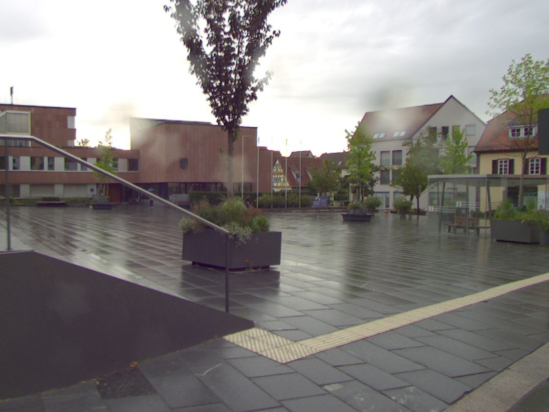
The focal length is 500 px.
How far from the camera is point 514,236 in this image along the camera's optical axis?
22.5 metres

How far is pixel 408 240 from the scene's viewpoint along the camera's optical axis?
820 inches

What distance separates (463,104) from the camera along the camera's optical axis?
76.7 metres

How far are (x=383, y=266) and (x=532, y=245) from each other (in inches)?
446

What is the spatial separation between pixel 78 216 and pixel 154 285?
56.2 meters

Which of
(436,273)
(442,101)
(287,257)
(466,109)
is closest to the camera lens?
(436,273)

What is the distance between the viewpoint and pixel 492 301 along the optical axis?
27.6 feet

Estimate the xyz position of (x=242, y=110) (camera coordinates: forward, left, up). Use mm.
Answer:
(10430, 685, 1915)

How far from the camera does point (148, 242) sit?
14.5 meters

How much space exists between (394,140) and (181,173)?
39954mm

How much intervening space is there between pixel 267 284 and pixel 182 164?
49.8 m

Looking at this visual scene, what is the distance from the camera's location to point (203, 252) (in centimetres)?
1012

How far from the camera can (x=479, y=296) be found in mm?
8707

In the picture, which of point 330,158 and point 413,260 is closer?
point 413,260

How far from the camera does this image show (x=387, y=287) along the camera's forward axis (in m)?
8.77

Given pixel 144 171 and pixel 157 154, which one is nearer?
pixel 157 154

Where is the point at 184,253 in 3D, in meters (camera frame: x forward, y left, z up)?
(10.49, 1.92, -0.98)

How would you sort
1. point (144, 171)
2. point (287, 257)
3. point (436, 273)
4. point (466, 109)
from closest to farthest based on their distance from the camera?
point (436, 273)
point (287, 257)
point (144, 171)
point (466, 109)

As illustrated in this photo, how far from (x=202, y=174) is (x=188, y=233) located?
160 ft

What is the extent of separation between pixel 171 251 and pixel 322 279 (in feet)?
15.9

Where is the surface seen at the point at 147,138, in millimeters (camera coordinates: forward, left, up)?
(60266, 15676, 8075)

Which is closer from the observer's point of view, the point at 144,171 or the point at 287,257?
the point at 287,257

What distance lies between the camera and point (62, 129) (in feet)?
221
